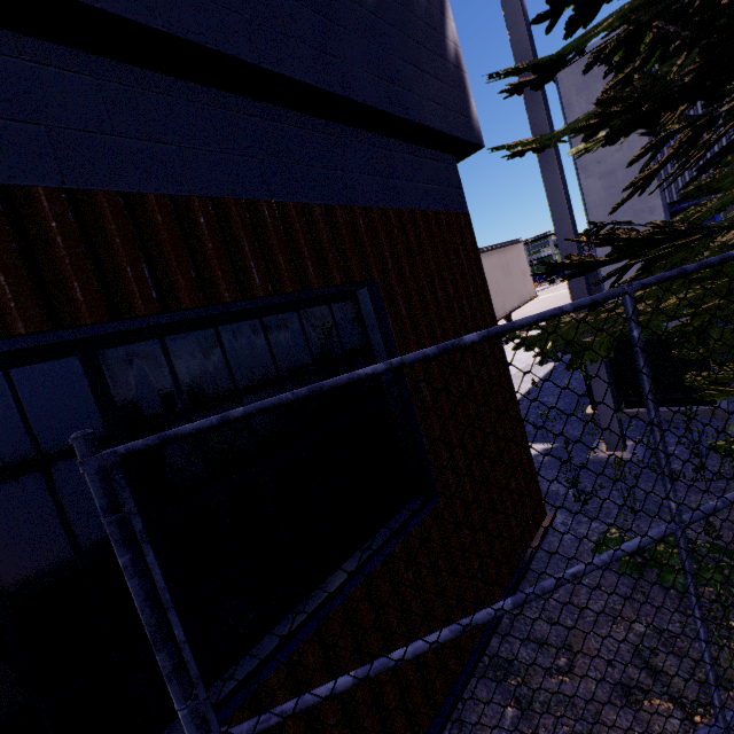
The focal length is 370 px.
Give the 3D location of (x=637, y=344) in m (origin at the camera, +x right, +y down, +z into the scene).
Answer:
(1.09, -0.09, 1.48)

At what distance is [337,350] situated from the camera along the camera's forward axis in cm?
216

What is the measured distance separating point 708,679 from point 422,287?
8.10 feet

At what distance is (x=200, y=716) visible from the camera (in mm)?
1210

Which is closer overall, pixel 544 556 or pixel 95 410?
pixel 95 410

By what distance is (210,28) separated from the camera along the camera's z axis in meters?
1.46

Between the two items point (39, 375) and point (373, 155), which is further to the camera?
point (373, 155)

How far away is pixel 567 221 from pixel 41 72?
420 centimetres

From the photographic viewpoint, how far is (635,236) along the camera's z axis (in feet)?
6.31

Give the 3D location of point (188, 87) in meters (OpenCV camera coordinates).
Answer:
(-0.76, -1.19, 1.57)

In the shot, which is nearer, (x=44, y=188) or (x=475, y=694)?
(x=44, y=188)

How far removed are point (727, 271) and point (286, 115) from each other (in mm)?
2831

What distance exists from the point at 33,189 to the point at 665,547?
3885mm

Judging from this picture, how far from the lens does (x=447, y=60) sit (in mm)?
2945

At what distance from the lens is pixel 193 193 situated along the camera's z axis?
4.99 feet

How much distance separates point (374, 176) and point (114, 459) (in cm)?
215

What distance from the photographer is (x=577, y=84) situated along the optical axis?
5559 millimetres

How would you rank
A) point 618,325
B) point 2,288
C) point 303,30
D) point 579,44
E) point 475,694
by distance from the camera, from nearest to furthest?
point 2,288 → point 303,30 → point 475,694 → point 579,44 → point 618,325

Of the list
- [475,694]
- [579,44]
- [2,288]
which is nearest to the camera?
[2,288]

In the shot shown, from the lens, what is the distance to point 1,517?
1114mm

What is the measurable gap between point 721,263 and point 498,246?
14785mm

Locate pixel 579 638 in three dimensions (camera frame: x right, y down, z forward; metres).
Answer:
(1.38, 1.76, 2.38)

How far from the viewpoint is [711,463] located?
3.52 m
